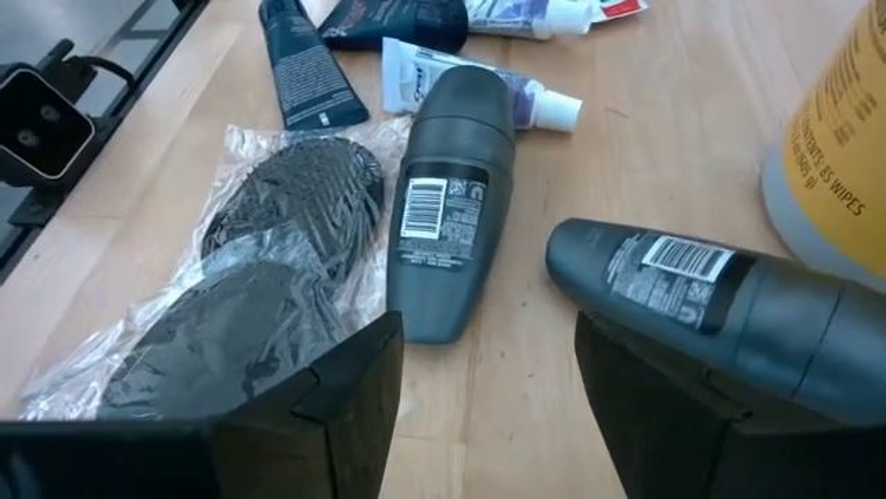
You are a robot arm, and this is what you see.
the grey bottle @ x=443, y=237 distance from viewpoint ... 16.1 cm
width of the grey bottle @ x=443, y=237 ... 4.2 cm
